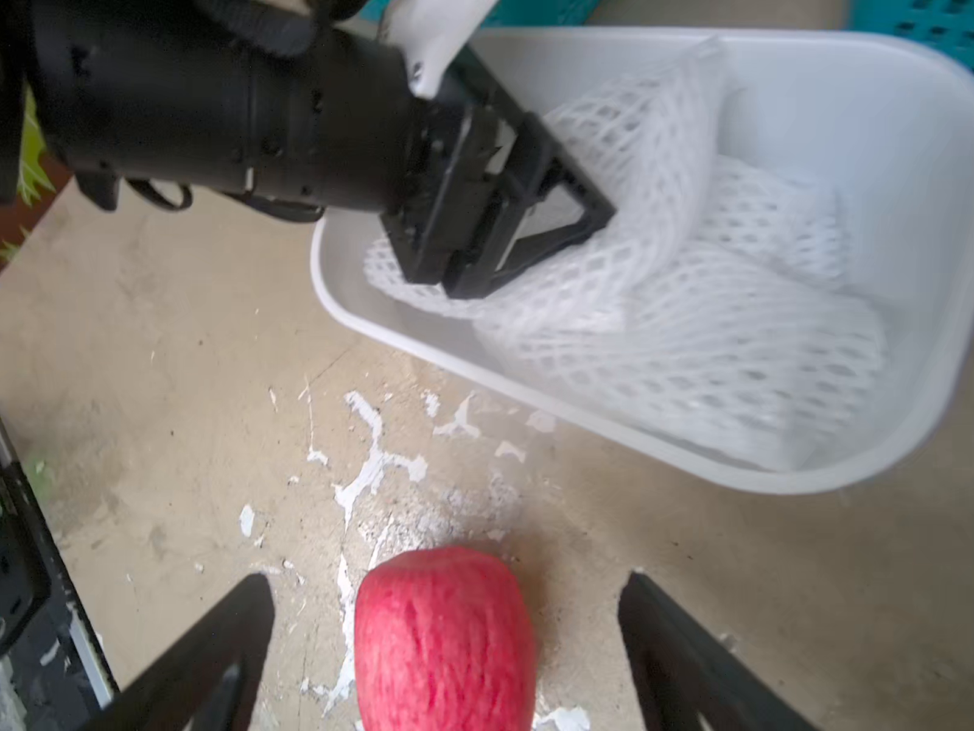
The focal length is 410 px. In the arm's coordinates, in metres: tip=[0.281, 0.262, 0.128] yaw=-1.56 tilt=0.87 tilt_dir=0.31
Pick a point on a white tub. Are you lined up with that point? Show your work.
White tub: pixel (857, 110)
Going straight down, the gripper lands at: (523, 563)
Error right in the image ≈ 0.146 m
Error up in the image ≈ 0.157 m
Image right, in the arm's axes = (cos(yaw), sin(yaw)) = (cos(-1.56), sin(-1.56)) = (0.011, -1.000)
Image up, in the arm's axes = (-sin(yaw), cos(yaw)) = (1.000, 0.011)
Move = error right × image right + error up × image up = 0.146 × (0.011, -1.000) + 0.157 × (1.000, 0.011) = (0.159, -0.144) m
Target = tip + move = (0.281, 0.262) + (0.159, -0.144) = (0.440, 0.118) m
Distance to move = √(0.159² + (-0.144)²) = 0.215 m
Lined up (within 0.02 m)? 0.215 ≥ 0.02, so no
